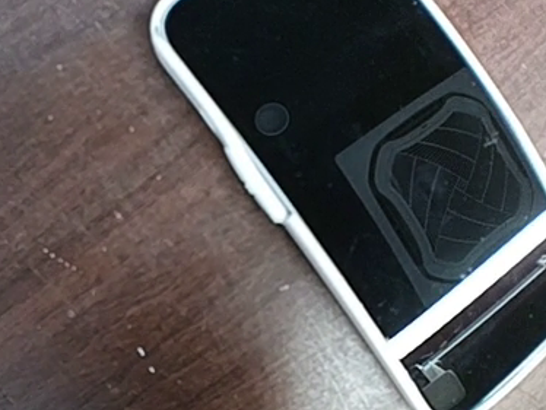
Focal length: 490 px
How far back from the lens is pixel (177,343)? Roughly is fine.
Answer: 13 centimeters
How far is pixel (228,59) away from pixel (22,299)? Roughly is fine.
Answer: 9 centimeters
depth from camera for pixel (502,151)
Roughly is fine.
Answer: 14 centimeters
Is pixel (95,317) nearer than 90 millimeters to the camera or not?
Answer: no
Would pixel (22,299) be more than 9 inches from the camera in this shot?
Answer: no
